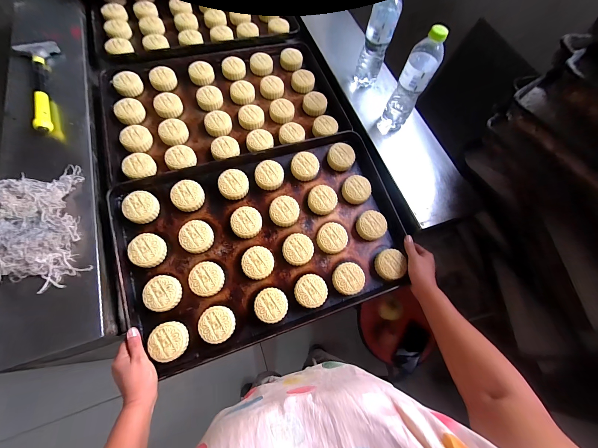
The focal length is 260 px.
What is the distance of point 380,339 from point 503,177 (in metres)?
0.605

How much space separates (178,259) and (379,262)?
43.2 cm

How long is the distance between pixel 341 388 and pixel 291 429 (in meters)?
0.068

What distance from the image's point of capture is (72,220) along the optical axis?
0.510 metres

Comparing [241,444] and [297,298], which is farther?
[297,298]

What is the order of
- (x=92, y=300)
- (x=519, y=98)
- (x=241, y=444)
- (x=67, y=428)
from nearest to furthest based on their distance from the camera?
(x=241, y=444), (x=92, y=300), (x=519, y=98), (x=67, y=428)

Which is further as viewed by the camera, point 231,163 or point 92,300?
point 231,163

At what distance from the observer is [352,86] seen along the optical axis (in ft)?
2.507

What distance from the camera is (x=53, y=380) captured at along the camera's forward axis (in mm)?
1205

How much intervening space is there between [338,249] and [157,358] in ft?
1.313

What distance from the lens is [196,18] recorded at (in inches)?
32.23

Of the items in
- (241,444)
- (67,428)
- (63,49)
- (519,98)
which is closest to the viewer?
(241,444)

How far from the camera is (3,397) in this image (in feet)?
3.589

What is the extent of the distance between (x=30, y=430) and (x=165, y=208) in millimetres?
1393

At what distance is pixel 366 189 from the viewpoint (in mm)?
611

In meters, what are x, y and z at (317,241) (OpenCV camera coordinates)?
(0.042, 0.039, 0.576)

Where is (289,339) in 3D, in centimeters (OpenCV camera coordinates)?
(-4.8, 57.4, 128.4)

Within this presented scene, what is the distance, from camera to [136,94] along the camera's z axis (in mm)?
694

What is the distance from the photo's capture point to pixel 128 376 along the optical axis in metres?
0.422

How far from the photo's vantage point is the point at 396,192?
60.4 cm

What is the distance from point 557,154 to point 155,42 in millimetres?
1028

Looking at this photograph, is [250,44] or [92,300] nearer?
[92,300]

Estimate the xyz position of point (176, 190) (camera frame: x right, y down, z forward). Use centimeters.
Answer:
(-26.4, -7.3, 55.6)
